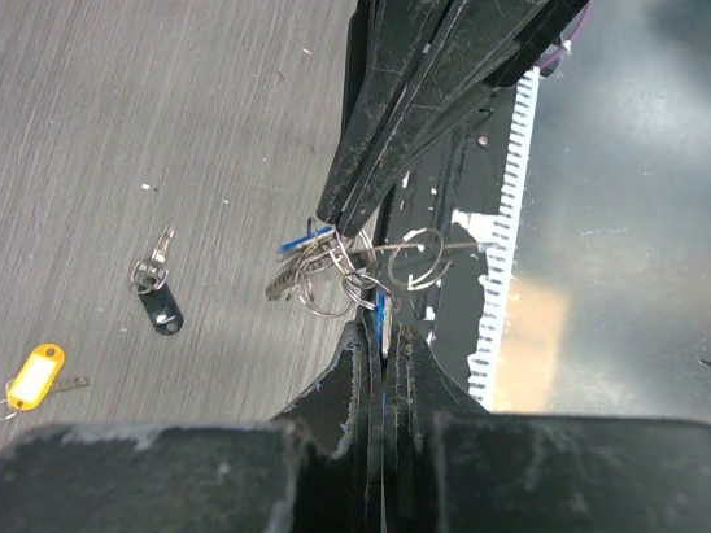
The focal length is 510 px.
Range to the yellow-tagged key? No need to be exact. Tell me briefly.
I'd say 359 mm.
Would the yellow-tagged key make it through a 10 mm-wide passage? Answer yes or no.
no
